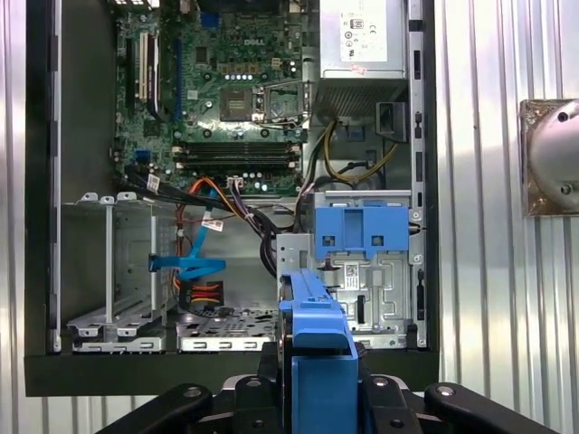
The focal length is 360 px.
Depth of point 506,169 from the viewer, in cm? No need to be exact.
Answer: The camera is 49 centimetres from point 506,169.
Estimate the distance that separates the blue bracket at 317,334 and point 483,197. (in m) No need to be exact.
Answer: It comes to 0.46 metres.
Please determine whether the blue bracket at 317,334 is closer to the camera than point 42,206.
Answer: yes
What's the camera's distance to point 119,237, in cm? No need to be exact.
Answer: Roughly 47 centimetres from the viewpoint.
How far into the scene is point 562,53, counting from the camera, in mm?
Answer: About 496 millimetres from the camera.
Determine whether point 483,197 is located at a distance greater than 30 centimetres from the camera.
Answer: yes
